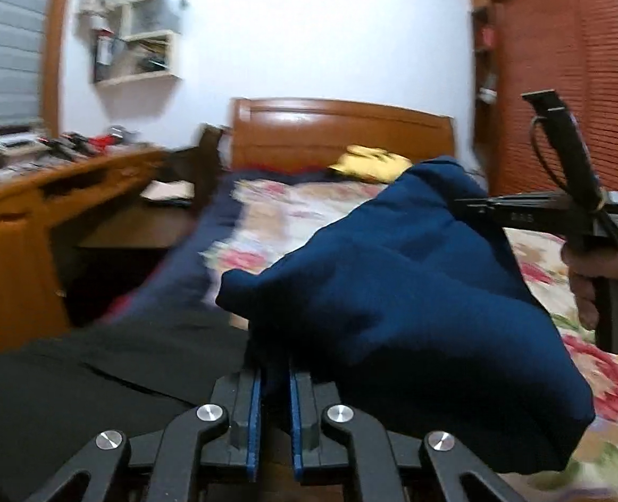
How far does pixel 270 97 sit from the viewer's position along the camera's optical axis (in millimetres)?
1743

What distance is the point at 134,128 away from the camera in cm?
170.7

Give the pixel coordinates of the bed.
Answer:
[614,423]

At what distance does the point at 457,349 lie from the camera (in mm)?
94

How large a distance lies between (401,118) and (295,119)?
24.50 inches

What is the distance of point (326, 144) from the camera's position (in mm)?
1759

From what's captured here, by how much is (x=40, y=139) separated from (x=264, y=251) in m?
1.088

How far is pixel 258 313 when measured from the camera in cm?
10.3

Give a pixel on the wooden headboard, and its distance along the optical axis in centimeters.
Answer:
[337, 131], 176.0 centimeters

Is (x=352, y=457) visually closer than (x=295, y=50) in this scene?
Yes

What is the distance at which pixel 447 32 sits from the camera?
5.462 ft

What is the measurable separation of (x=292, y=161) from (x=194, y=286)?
1.288 metres

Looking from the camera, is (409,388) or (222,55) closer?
(409,388)

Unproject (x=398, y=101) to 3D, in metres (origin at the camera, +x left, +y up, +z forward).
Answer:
(-0.556, 0.906, 1.808)

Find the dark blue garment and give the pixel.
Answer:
(412, 295)

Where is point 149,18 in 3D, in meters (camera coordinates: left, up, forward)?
(0.830, 1.308, 1.330)

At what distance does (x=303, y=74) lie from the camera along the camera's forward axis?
1718 millimetres

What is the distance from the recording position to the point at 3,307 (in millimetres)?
551

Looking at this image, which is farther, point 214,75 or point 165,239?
point 214,75

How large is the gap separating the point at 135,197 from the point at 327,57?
4.342ft
